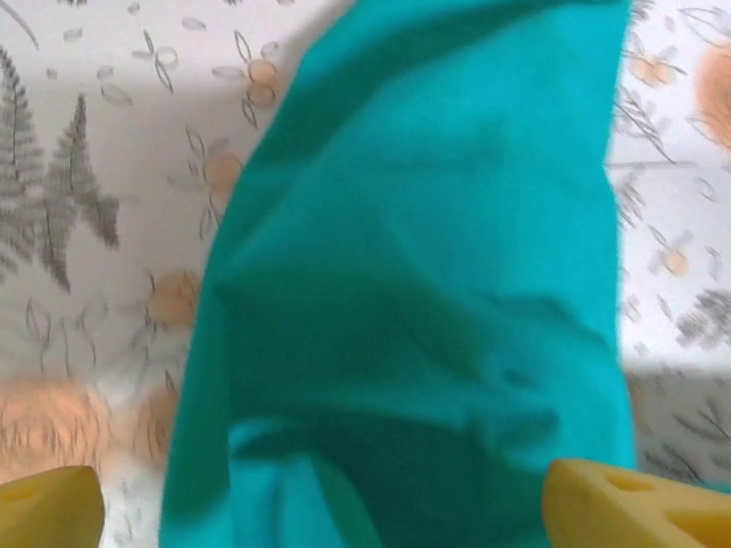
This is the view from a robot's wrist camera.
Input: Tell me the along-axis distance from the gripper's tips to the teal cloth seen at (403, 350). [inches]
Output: 1.9 in in the pointing direction.
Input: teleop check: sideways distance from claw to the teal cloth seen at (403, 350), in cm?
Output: About 2.3 cm to the right, I think.
